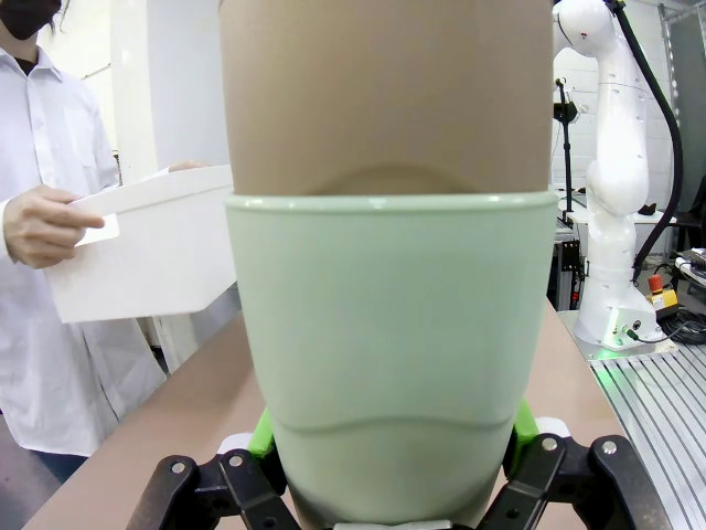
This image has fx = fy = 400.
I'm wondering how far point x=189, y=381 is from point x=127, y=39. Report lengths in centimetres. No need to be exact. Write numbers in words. one hundred ninety-eight centimetres
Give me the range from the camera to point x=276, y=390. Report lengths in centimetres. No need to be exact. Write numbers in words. eight centimetres
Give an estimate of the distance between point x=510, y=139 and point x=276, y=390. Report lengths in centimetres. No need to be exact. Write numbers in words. seven centimetres
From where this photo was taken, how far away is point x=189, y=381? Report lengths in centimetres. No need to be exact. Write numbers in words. fifty-three centimetres
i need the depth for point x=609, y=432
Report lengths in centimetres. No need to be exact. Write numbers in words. thirty-four centimetres
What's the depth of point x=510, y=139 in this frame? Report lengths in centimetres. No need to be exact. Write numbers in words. six centimetres
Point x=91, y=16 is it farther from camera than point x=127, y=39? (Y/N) Y
